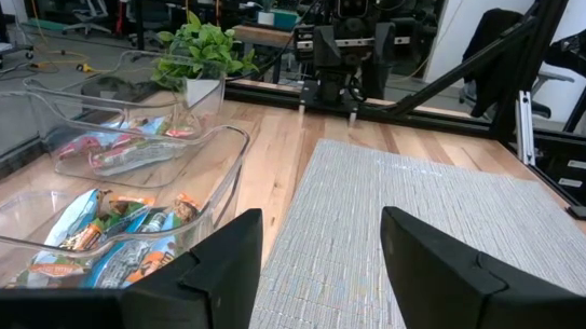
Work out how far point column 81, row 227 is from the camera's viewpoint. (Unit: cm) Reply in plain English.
Point column 81, row 227 has a depth from the camera of 28.1 centimeters.
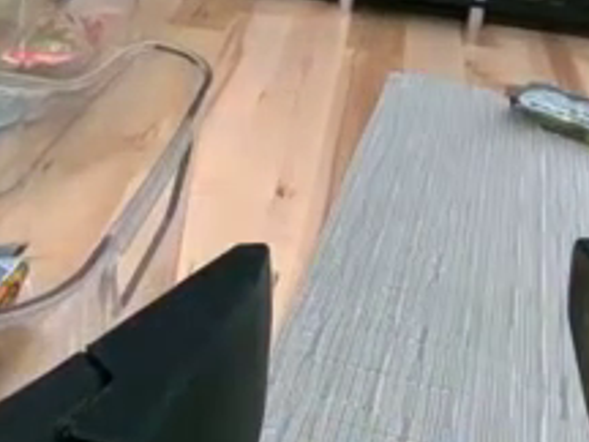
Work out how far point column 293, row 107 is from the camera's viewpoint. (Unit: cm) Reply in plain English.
Point column 293, row 107 has a depth from the camera of 53.9 centimeters.
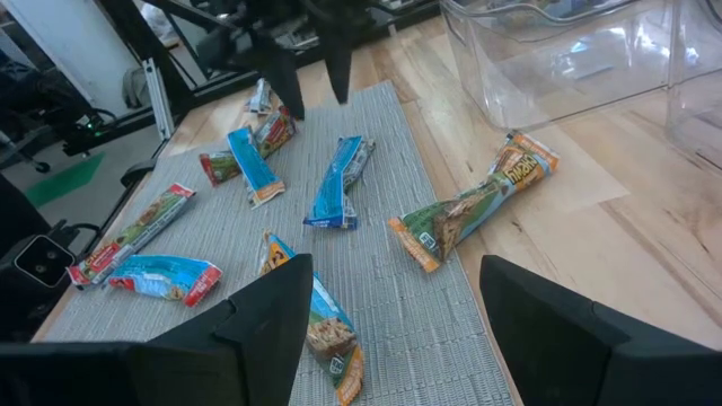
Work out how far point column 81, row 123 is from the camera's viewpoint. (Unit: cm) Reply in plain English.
Point column 81, row 123 has a depth from the camera of 71.0 centimeters.
